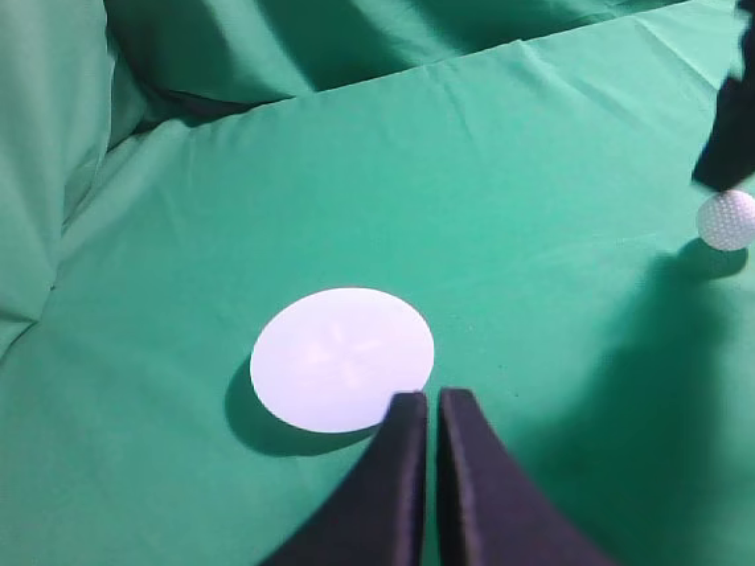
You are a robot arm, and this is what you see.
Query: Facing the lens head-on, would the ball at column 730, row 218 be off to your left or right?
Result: left
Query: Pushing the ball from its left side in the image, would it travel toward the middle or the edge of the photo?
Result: the edge
